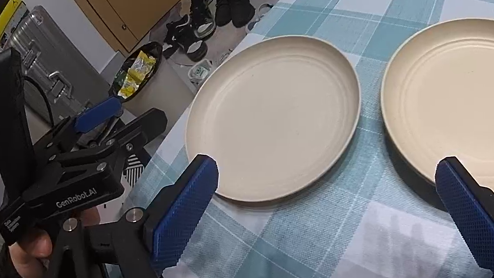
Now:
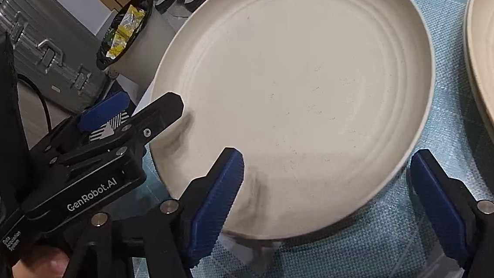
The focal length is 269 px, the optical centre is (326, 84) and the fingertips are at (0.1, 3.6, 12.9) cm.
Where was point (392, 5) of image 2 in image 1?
[343, 68]
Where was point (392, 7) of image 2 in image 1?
[343, 70]
